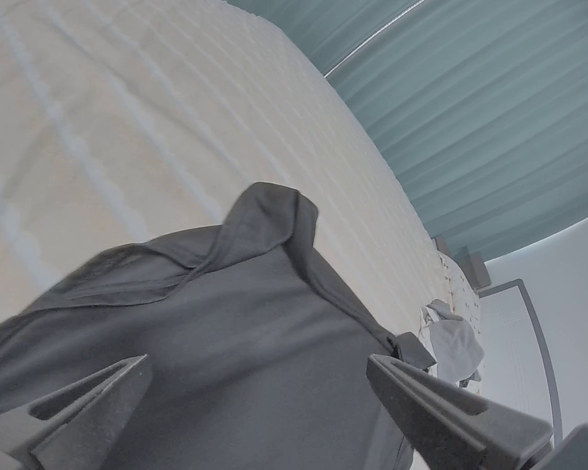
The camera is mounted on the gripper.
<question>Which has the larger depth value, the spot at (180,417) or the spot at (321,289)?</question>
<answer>the spot at (321,289)</answer>
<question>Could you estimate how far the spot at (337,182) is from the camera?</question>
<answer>49.9 cm</answer>
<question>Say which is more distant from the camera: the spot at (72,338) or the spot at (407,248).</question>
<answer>the spot at (407,248)</answer>
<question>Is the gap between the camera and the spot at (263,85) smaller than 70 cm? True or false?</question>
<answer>true</answer>
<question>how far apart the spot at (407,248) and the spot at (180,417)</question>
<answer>78.1 cm</answer>
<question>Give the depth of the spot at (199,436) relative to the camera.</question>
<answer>12.4 cm</answer>
